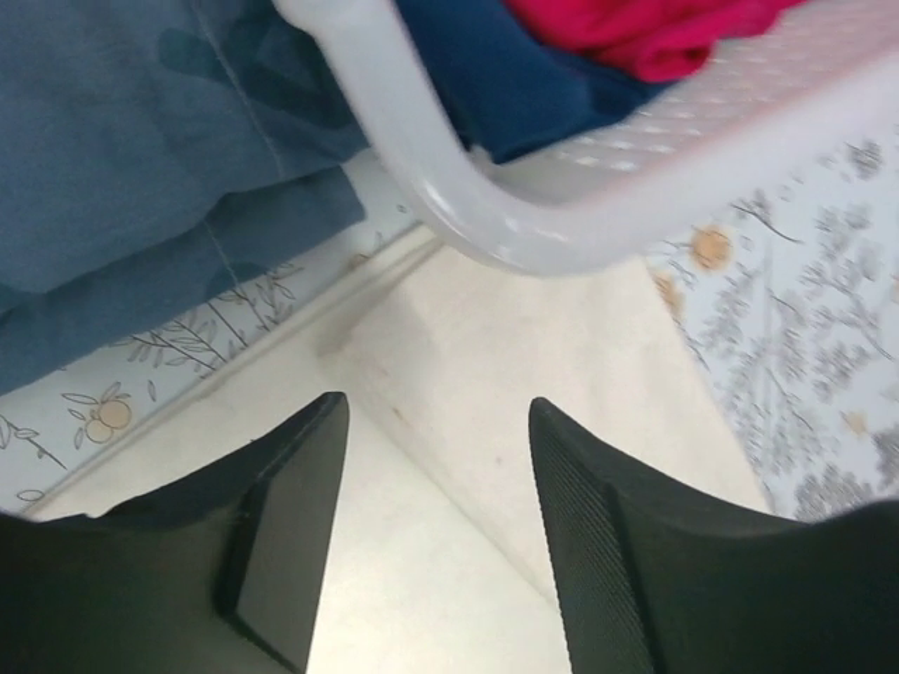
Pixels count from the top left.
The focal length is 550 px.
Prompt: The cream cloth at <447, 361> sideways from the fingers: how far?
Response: 0.2 inches right.

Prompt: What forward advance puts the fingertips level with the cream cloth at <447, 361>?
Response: 2.0 inches.

